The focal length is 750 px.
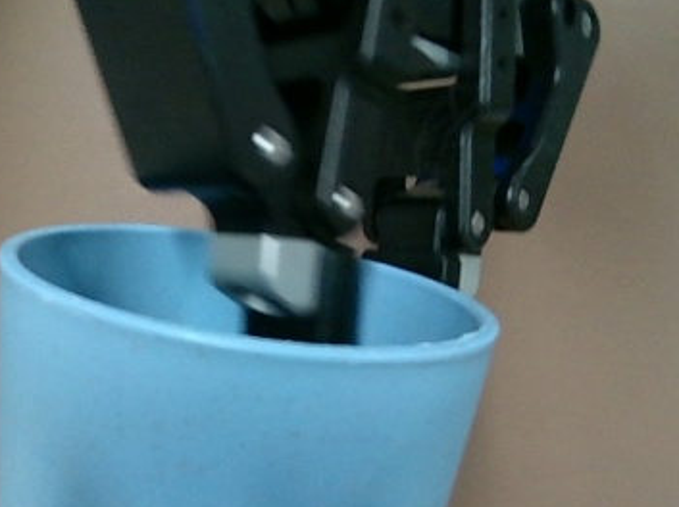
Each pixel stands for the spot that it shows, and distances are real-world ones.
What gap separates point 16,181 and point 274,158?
448 mm

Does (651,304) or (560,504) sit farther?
(651,304)

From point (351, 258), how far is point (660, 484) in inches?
15.86

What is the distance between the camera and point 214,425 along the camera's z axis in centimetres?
9.0

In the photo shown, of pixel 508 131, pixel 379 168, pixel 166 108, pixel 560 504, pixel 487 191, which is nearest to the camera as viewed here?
pixel 166 108

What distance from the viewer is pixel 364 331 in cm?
14.6

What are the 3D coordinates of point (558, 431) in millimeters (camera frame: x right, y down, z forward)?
(138, 113, 480)

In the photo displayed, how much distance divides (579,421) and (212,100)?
0.421m

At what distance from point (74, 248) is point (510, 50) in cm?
11.3

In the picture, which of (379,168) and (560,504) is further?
(560,504)

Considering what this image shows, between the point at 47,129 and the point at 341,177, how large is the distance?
0.469 m

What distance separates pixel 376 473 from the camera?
0.325 feet

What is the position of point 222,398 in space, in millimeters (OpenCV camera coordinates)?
(-14, 18, 89)

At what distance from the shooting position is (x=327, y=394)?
9.2 cm

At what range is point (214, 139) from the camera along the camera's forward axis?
0.418ft

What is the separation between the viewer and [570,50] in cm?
21.9

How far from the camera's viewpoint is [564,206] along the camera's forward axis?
1.897ft

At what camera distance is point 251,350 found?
3.44 inches

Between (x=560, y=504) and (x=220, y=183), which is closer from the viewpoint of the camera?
(x=220, y=183)

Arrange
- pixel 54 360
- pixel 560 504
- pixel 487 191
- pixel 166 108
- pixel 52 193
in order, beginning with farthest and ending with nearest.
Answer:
pixel 52 193 → pixel 560 504 → pixel 487 191 → pixel 166 108 → pixel 54 360

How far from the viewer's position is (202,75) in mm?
125

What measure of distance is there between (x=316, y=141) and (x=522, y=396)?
385 millimetres

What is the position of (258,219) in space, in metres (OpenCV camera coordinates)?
(-0.015, -0.006, 0.135)
